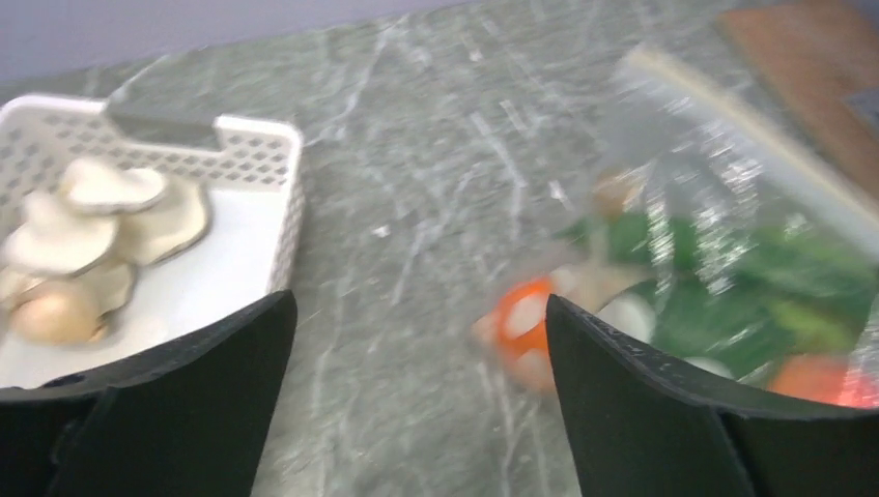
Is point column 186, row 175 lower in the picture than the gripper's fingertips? No.
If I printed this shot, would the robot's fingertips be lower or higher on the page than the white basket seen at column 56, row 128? The robot's fingertips are lower in the shot.
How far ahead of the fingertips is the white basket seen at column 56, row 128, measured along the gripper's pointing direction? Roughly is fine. The white basket seen at column 56, row 128 is 19 cm ahead.
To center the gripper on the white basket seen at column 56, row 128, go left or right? The answer is left.
